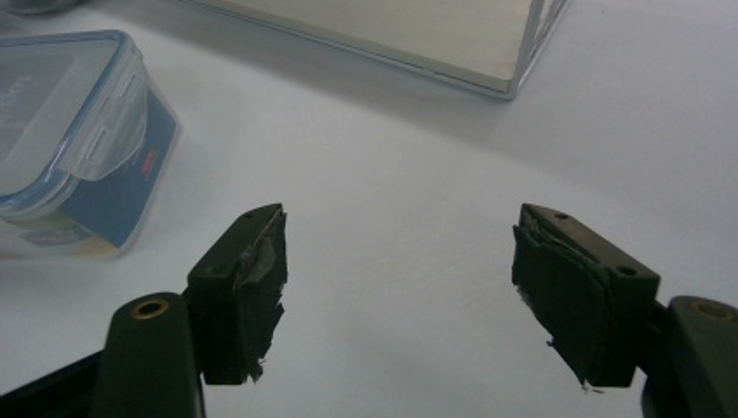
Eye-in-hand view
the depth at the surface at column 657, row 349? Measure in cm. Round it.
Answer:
7
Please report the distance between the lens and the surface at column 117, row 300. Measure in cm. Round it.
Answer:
20
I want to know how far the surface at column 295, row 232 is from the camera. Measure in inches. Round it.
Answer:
8
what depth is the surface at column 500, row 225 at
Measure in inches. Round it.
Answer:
8
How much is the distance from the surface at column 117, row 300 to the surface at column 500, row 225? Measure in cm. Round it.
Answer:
21
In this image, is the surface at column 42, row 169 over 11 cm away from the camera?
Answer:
yep
